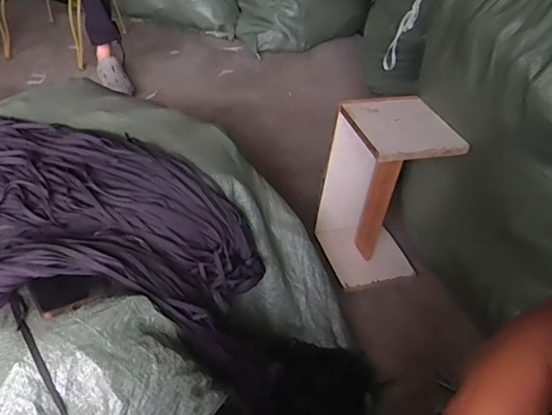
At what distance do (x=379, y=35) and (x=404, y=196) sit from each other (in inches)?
25.98

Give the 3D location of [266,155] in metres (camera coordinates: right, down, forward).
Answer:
(-0.036, -0.199, 1.753)

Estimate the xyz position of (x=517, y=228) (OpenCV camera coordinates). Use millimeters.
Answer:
(478, 42, 911)

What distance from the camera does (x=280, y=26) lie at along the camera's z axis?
239.2 centimetres

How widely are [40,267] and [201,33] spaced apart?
7.036 feet

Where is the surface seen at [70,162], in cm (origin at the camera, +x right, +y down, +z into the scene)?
(-35.6, -7.8, 79.4)

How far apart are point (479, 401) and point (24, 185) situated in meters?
0.720

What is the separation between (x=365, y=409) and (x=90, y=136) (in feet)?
2.408

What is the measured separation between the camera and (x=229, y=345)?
733 mm

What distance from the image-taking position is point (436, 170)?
3.640 ft

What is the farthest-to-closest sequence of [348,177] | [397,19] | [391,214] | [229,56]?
1. [229,56]
2. [397,19]
3. [391,214]
4. [348,177]

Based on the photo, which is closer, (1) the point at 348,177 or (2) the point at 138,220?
(2) the point at 138,220

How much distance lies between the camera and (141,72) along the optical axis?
6.632 ft

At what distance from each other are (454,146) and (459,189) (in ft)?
0.339

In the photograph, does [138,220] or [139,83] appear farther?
[139,83]

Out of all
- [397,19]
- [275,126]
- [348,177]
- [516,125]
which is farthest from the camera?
[275,126]

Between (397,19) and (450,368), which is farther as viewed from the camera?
(397,19)

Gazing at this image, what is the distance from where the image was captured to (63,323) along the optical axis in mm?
568

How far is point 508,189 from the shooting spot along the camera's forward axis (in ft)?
2.967

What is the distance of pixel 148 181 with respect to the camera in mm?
789

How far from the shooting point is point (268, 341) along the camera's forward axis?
0.872 meters

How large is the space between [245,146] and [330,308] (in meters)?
0.977

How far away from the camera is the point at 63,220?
29.02 inches
